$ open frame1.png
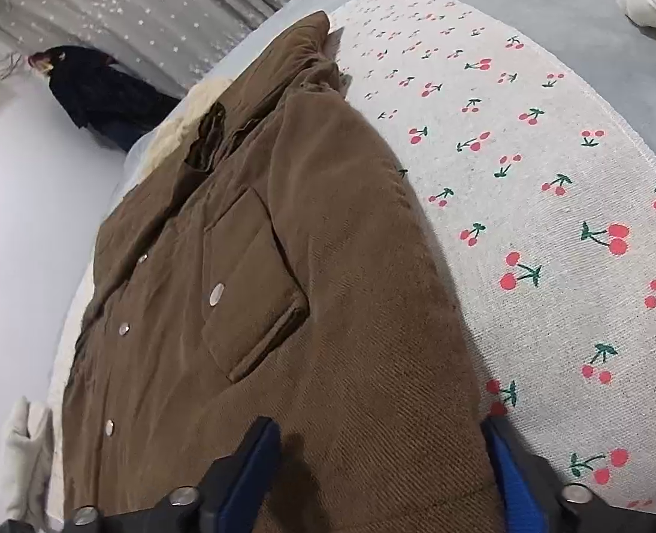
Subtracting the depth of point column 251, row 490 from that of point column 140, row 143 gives 1471 millimetres.
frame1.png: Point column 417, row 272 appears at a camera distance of 124 millimetres.
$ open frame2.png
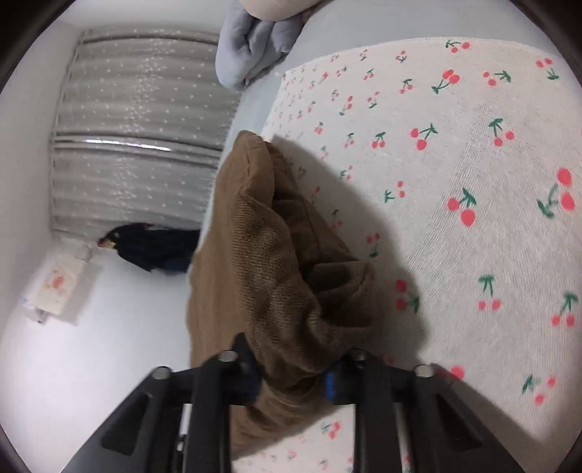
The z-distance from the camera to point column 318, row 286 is 97 millimetres.
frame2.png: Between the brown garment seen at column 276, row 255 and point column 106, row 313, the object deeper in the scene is point column 106, row 313.
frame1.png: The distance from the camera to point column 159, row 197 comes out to 425 millimetres.
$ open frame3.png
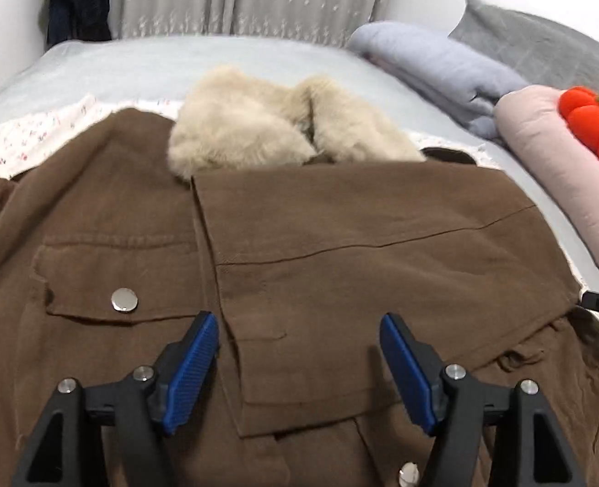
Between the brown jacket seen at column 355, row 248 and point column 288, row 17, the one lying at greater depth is point column 288, row 17.
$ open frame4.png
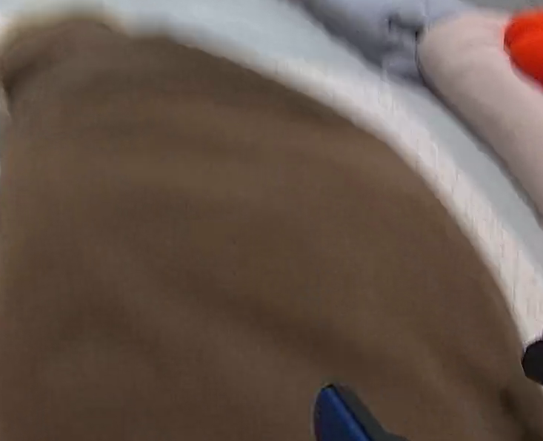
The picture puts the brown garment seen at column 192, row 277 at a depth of 157 millimetres.
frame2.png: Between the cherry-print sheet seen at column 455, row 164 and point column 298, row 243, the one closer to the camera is the cherry-print sheet seen at column 455, row 164.
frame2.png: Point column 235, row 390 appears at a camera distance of 73 millimetres.
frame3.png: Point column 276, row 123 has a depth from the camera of 238 millimetres.
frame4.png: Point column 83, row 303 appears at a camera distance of 138 millimetres.
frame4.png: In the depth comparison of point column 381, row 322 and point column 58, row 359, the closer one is point column 58, row 359.
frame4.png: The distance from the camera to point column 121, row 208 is 167 millimetres.
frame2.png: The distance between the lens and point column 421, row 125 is 78 millimetres.
